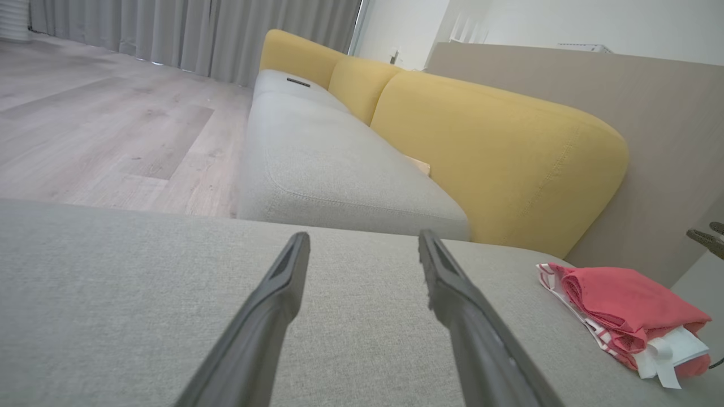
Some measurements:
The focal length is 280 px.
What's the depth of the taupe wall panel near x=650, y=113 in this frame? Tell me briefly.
Looking through the camera, the taupe wall panel near x=650, y=113 is about 0.694 m away.
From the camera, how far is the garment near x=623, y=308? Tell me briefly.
The estimated depth of the garment near x=623, y=308 from the camera is 0.350 m.
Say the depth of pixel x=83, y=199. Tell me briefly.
Seen from the camera, pixel x=83, y=199 lies at a depth of 0.768 m.
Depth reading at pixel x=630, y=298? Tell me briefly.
The depth of pixel x=630, y=298 is 0.364 m.
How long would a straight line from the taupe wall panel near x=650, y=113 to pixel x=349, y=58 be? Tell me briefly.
Straight-line distance, the taupe wall panel near x=650, y=113 to pixel x=349, y=58: 2.114 m.
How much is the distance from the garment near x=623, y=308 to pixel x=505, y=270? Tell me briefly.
As the crow flies, the garment near x=623, y=308 to pixel x=505, y=270 is 0.150 m.
